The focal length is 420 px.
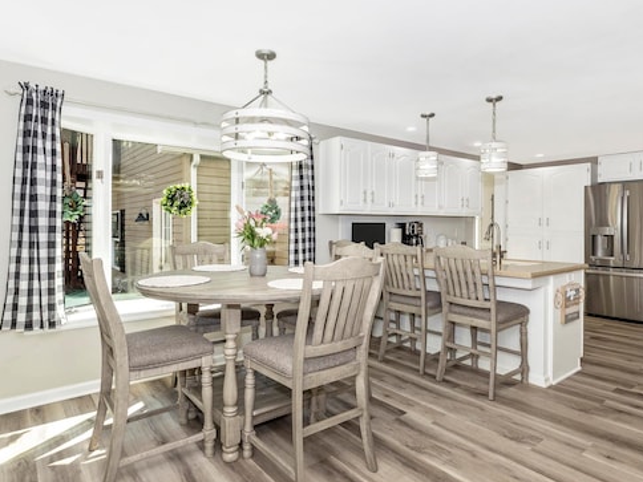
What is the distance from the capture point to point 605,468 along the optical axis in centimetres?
214

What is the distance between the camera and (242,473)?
210 centimetres

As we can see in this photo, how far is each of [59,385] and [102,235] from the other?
1.14 m

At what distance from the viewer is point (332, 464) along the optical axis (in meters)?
2.17

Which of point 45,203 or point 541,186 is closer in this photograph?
point 45,203

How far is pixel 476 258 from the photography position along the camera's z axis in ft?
9.77

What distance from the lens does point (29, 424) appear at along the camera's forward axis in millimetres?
2645

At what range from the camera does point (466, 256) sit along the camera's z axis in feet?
9.92

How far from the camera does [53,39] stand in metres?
2.50

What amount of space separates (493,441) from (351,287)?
4.34 feet

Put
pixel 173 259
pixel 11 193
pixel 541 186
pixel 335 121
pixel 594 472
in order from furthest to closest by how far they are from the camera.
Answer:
pixel 541 186, pixel 335 121, pixel 173 259, pixel 11 193, pixel 594 472

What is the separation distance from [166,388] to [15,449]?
1034 millimetres

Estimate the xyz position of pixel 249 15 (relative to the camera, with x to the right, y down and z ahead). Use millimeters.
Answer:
(-381, -1193, 2218)

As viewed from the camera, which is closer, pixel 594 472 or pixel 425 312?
pixel 594 472

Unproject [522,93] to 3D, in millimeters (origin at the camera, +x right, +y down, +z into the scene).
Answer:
(1660, -1216, 3480)

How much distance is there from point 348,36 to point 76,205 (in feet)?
7.83

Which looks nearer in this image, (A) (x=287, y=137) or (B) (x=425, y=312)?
(A) (x=287, y=137)

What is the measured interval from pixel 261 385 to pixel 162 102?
2413mm

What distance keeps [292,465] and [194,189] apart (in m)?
2.55

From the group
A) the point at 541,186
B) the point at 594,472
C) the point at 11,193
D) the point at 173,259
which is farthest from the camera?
the point at 541,186

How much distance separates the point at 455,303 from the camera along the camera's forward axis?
3.23m

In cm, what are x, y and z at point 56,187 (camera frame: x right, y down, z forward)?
(-184, -37, 292)

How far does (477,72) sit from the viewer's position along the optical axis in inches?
119
